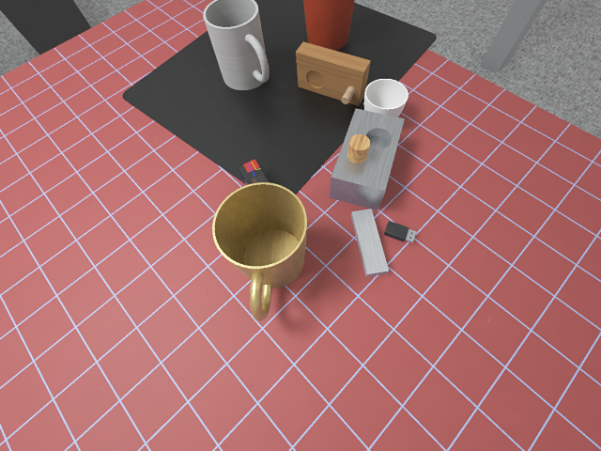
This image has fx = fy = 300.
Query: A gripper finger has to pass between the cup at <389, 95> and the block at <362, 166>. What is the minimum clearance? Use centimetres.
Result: 1.0 cm
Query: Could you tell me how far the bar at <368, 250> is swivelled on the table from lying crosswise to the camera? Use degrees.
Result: 82°
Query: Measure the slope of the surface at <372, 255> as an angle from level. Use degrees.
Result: 0°
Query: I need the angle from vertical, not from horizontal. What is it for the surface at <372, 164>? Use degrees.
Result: 90°
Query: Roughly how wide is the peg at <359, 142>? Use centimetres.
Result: 2.2 cm
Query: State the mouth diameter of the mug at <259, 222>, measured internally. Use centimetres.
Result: 7.9 cm
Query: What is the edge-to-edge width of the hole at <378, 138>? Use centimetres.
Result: 3.0 cm
